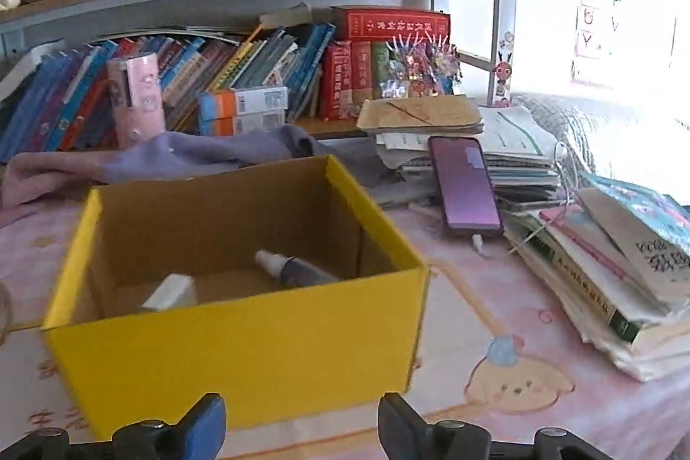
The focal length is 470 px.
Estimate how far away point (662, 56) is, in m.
1.031
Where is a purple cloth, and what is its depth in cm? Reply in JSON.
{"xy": [165, 161], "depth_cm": 65.2}
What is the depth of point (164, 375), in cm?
28.5
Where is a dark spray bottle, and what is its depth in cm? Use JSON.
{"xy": [293, 270], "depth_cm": 44.6}
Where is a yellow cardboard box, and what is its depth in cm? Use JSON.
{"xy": [240, 352], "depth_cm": 28.8}
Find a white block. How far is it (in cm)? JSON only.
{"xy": [170, 294], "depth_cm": 39.8}
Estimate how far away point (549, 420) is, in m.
0.329
